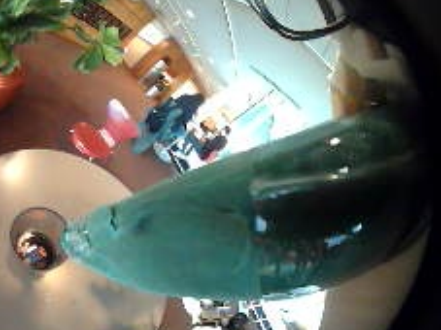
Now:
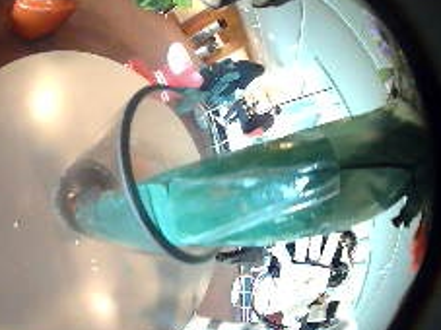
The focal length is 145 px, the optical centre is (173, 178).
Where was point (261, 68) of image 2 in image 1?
[201, 98]
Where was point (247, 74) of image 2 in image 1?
[190, 107]
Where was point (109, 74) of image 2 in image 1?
[43, 162]
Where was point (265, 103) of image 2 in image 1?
[222, 123]
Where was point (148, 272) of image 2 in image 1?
[90, 302]
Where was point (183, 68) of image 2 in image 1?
[123, 122]
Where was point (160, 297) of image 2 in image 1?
[106, 322]
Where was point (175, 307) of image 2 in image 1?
out of view
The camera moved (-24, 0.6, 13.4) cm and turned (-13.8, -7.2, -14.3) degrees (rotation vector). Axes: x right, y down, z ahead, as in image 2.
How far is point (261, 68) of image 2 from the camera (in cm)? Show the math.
Match in image 1: (201, 98)
Lens distortion: too large to triangulate
Depth ≈ 182.2 cm
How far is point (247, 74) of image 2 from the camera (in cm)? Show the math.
Match in image 1: (190, 107)
Lens distortion: too large to triangulate
Depth ≈ 188.4 cm
